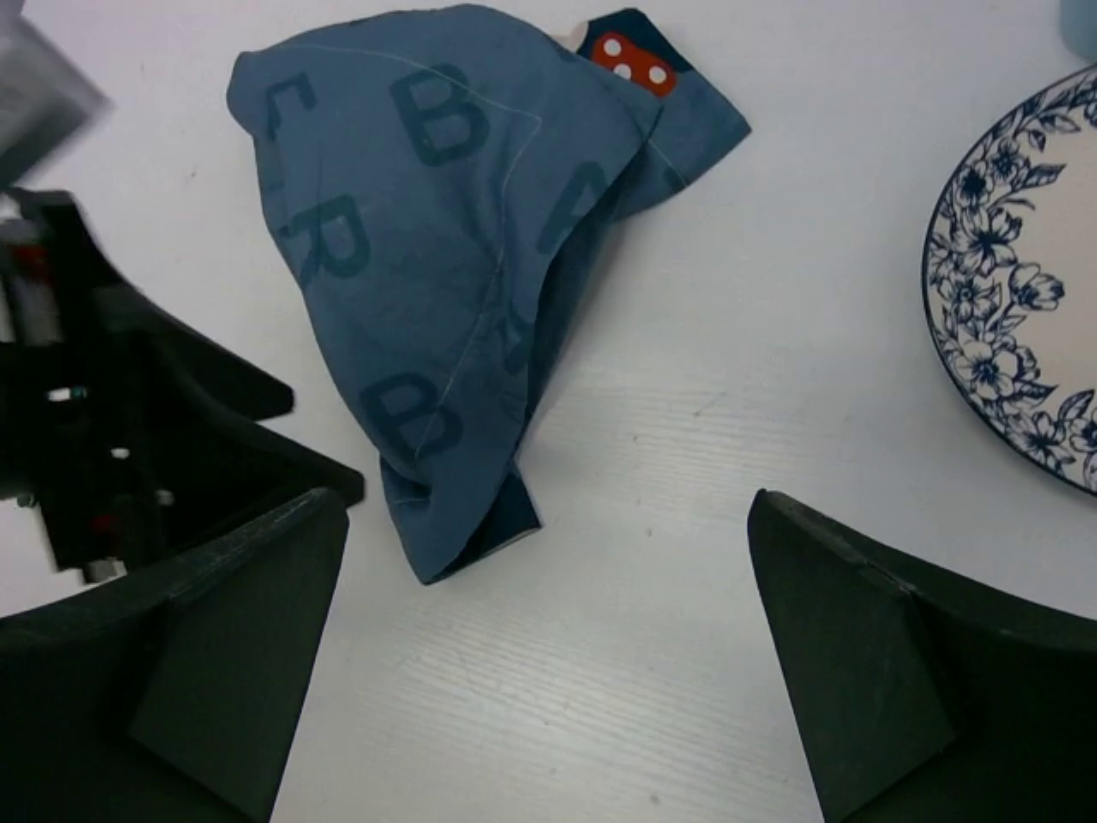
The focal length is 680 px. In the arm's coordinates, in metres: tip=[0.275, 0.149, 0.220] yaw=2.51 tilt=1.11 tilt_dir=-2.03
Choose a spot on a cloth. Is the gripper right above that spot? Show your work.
Cloth: pixel (451, 162)
Going straight down, the gripper lands at: (683, 537)
Offset right in the image ~ -0.110 m
Offset up in the image ~ 0.205 m
Image right, in the arm's axes = (cos(yaw), sin(yaw)) = (cos(2.51), sin(2.51)) = (-0.807, 0.590)
Image up, in the arm's axes = (-sin(yaw), cos(yaw)) = (-0.590, -0.807)
Move = offset right * image right + offset up * image up = -0.110 * (-0.807, 0.590) + 0.205 * (-0.590, -0.807) = (-0.032, -0.230) m
New position = tip + move = (0.275, 0.149) + (-0.032, -0.230) = (0.243, -0.081) m
Length of the move = sqrt((-0.032)**2 + (-0.230)**2) = 0.232 m
Lined up (within 0.02 m)? 0.232 >= 0.02, so no
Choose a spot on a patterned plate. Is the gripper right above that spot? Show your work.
Patterned plate: pixel (1012, 239)
Going straight down, the gripper lands at: (683, 537)
Offset right in the image ~ 0.165 m
Offset up in the image ~ 0.139 m
Image right, in the arm's axes = (cos(yaw), sin(yaw)) = (cos(2.51), sin(2.51)) = (-0.807, 0.590)
Image up, in the arm's axes = (-sin(yaw), cos(yaw)) = (-0.590, -0.807)
Move = offset right * image right + offset up * image up = 0.165 * (-0.807, 0.590) + 0.139 * (-0.590, -0.807) = (-0.215, -0.015) m
New position = tip + move = (0.275, 0.149) + (-0.215, -0.015) = (0.060, 0.134) m
Length of the move = sqrt((-0.215)**2 + (-0.015)**2) = 0.216 m
Lined up (within 0.02 m)? 0.216 >= 0.02, so no
